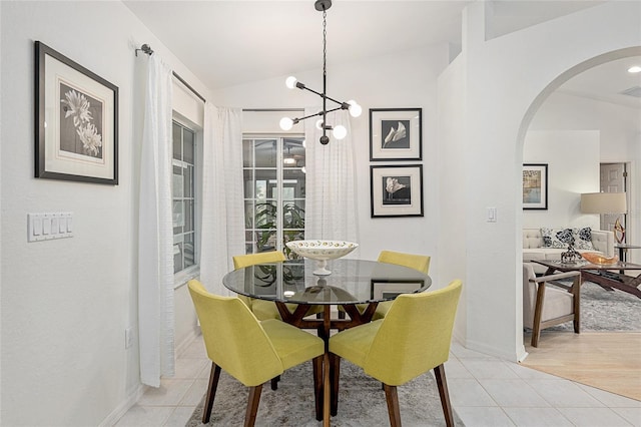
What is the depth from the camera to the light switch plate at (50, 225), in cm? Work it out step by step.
Opposite edges: (27, 228), (73, 226)
Real size parallel to the image plane ≈ 20.1 cm
Size in the image = √((73 - 27)² + (228 - 226)²) = 46 px
Focal length ≈ 350 px
Distance = focal length × real size / size in the image = 350 × 20.1 / 46 = 152.9 cm
